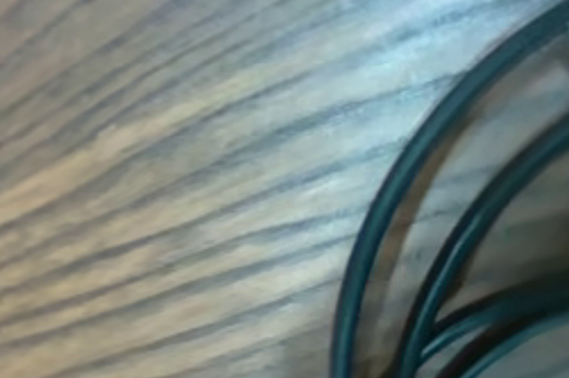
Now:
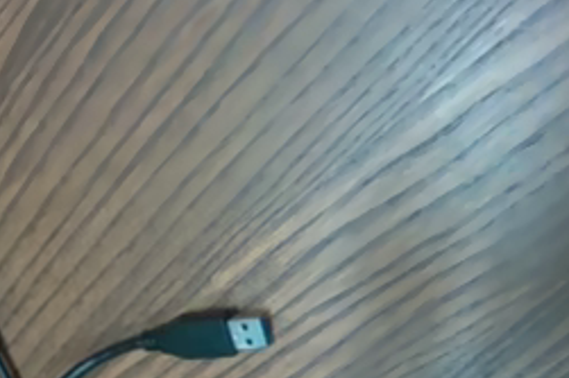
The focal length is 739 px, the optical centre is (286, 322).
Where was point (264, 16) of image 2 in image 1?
out of view
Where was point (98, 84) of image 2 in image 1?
out of view
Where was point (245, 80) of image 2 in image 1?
out of view
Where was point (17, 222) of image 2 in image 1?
out of view
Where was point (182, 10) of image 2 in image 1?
out of view
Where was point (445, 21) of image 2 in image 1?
out of view
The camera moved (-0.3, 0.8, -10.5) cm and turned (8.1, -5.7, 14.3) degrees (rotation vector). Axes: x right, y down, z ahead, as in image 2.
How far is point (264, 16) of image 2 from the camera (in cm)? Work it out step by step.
Same point in image 1: out of view, so can't triangulate
Depth ≈ 24.0 cm
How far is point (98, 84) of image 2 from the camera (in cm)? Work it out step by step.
Same point in image 1: out of view, so can't triangulate
Depth ≈ 26.5 cm
